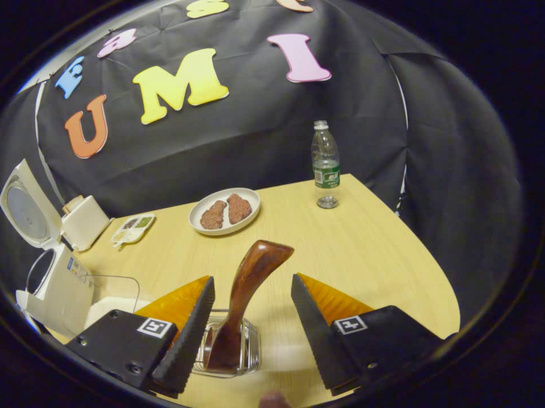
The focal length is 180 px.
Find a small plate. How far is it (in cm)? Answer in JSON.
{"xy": [246, 193], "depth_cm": 51.9}
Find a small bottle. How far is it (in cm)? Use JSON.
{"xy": [325, 149], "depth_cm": 33.4}
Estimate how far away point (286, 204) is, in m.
0.465
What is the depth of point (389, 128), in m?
0.522
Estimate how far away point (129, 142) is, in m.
0.567
